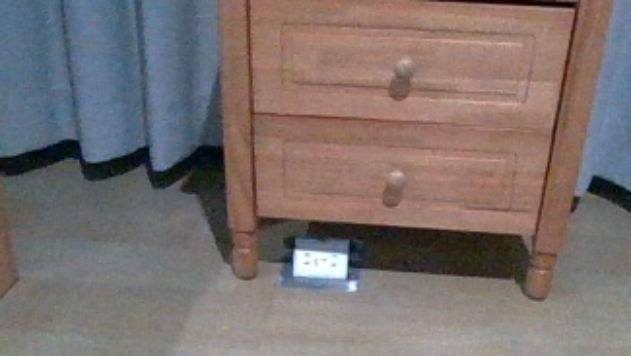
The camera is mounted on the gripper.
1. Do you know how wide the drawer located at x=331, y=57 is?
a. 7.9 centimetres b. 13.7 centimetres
b
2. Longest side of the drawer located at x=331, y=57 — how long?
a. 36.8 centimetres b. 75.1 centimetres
a
